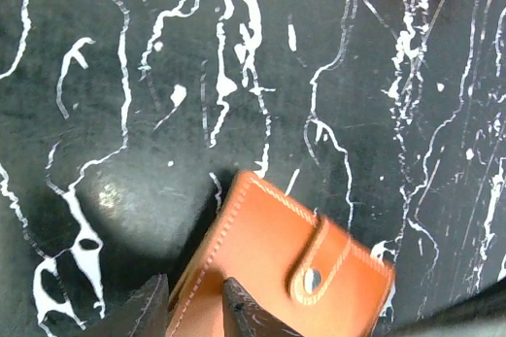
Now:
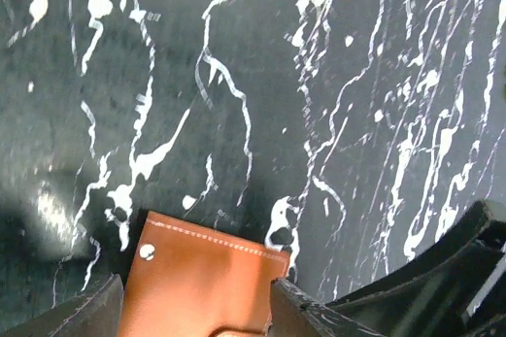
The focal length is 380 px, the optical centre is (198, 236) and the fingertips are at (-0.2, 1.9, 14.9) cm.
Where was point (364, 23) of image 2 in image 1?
[455, 69]
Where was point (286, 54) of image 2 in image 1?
[383, 108]
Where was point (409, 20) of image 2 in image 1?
[498, 60]
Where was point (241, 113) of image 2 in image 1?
[343, 166]
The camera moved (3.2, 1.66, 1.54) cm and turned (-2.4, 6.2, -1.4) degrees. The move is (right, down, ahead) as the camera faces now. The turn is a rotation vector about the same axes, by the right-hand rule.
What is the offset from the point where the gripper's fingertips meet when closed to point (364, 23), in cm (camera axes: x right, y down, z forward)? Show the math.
In image 1: (455, 69)
Lens distortion: small
Corrected for the turn = (455, 69) rotated by (2.4, -6.2, 1.4) degrees = (407, 67)
Disparity in y = 67 - 23 = 44 px
Pixels from centre = 67 - 236 = -169 px
Depth = (focal length * move down - pixels from centre * move ahead) / disparity = (380 * 1.66 - (-169) * 1.54) / 44 = (630.8 - (-260.26)) / 44 = 891.06 / 44 = 20.3 cm
Right of the camera ~ 9.0 cm
Down from the camera ~ -11.6 cm
From the fingertips = (right, down, depth) - fingertips = (9.0, -11.6, 20.3) - (-0.2, 1.9, 14.9) = (9.2, -13.5, 5.4) cm
Between the fingers? no
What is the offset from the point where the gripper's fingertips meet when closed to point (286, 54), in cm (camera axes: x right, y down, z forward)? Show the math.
In image 1: (383, 108)
Lens distortion: small
Corrected for the turn = (383, 108) rotated by (2.4, -6.2, 1.4) degrees = (340, 100)
Disparity in x = 340 - 286 = 54 px
Pixels from centre = 340 - 198 = 142 px
Depth = (focal length * move right - pixels from centre * move ahead) / disparity = (380 * 3.2 - 142 * 1.54) / 54 = (1216 - 218.68) / 54 = 997.32 / 54 = 18.5 cm
Right of the camera = (x - centre x) * depth / focal length = (286 - 198) * 18.5 / 380 = 4.3 cm
Down from the camera = (y - centre y) * depth / focal length = (54 - 236) * 18.5 / 380 = -8.9 cm
From the fingertips = (right, down, depth) - fingertips = (4.3, -8.9, 18.5) - (-0.2, 1.9, 14.9) = (4.5, -10.8, 3.6) cm
Between the fingers? no
